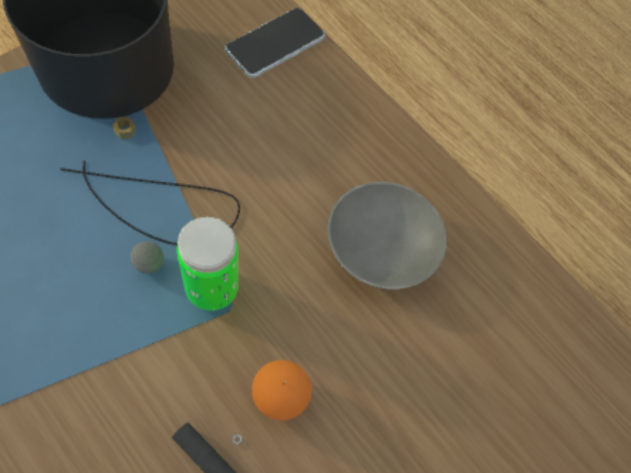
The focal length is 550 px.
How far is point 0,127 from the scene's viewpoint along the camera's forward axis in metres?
0.750

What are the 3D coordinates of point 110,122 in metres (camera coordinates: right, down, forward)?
(-0.286, -0.155, 0.777)

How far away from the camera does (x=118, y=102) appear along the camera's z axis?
2.492 ft

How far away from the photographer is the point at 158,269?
0.666 meters

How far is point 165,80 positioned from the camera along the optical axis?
803 mm

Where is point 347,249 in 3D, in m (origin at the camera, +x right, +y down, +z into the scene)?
(0.040, 0.019, 0.727)

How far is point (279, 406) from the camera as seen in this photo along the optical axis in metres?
0.573

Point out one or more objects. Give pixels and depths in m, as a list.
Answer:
- jar (209, 263): 0.561 m
- phone (274, 43): 0.874 m

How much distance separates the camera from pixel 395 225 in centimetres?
75.7

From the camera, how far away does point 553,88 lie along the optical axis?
182.5cm

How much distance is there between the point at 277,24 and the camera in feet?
2.926
